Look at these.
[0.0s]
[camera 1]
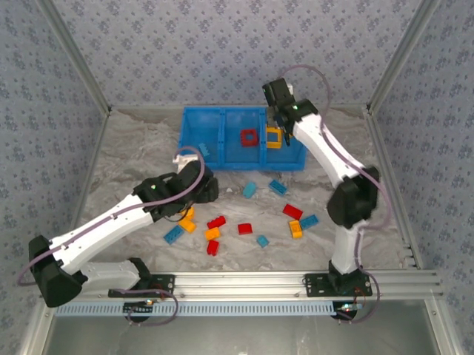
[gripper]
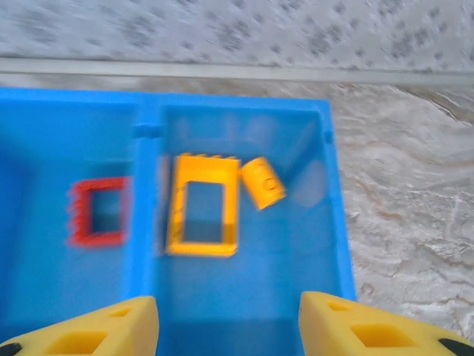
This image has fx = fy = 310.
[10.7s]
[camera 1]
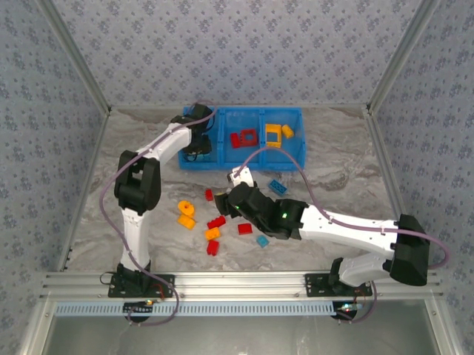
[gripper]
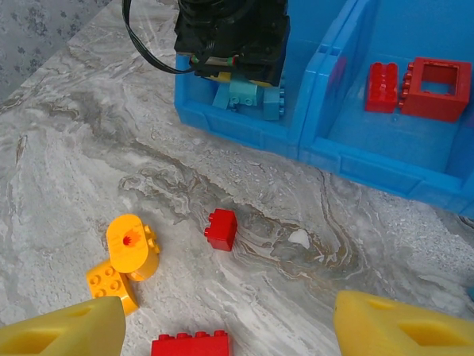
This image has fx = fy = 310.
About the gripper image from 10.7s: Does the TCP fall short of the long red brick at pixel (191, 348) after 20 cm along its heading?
no
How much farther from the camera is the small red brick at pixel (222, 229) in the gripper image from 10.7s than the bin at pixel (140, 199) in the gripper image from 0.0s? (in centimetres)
7.1 cm
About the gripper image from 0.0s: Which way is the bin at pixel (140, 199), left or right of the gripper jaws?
left
